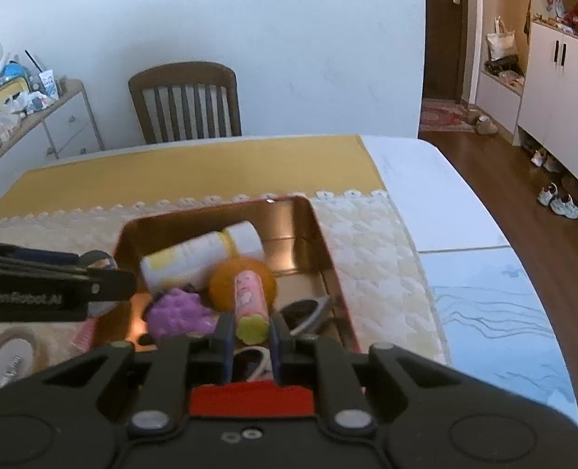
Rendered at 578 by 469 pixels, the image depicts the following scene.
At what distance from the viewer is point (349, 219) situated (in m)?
0.39

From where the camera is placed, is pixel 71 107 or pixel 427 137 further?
pixel 427 137

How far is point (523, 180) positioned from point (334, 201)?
2032mm

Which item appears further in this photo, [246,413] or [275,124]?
[275,124]

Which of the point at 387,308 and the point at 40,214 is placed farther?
the point at 40,214

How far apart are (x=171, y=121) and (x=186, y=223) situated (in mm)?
1006

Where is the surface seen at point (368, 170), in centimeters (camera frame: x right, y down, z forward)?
(11.3, -8.9, 46.7)

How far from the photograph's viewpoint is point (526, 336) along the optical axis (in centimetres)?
25.8

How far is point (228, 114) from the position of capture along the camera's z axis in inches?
42.32

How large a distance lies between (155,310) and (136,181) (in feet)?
1.00

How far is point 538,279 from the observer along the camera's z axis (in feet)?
4.00

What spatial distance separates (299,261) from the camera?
34.3 centimetres

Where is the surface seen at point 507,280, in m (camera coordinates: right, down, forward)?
(0.234, 0.047, 0.310)

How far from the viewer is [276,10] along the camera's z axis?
0.96 m

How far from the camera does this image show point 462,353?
0.836 ft

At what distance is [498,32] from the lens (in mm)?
2061

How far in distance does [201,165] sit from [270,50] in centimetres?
77.0

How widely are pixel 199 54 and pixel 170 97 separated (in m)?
0.19

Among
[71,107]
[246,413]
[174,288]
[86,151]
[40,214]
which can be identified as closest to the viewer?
[246,413]

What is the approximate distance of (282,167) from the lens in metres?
0.48

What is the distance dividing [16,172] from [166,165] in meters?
0.40

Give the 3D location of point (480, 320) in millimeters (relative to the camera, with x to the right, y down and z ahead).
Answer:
(181, 78, 279)

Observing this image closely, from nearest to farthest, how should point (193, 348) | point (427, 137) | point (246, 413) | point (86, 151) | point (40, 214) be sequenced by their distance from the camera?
1. point (193, 348)
2. point (246, 413)
3. point (40, 214)
4. point (86, 151)
5. point (427, 137)
